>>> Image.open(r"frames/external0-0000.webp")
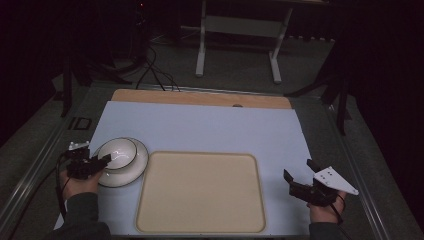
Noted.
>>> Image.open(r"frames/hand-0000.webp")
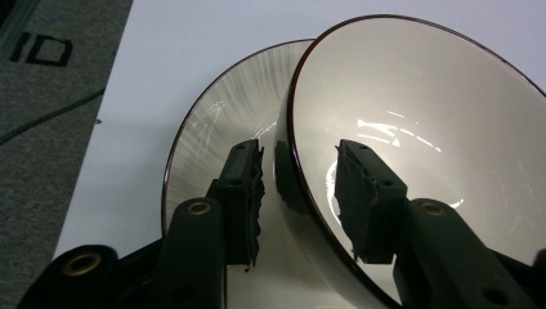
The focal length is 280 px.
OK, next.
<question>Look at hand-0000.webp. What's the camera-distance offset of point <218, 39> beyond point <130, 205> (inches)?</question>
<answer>About 2 inches</answer>
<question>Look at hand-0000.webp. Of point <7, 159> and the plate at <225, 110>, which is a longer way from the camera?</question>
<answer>Point <7, 159></answer>
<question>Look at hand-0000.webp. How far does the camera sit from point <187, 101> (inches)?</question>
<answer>About 6 inches</answer>
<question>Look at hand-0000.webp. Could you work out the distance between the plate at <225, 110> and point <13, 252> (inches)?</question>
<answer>About 31 inches</answer>
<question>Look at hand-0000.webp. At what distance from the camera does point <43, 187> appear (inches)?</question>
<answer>About 27 inches</answer>
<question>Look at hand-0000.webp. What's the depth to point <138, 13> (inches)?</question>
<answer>About 7 inches</answer>
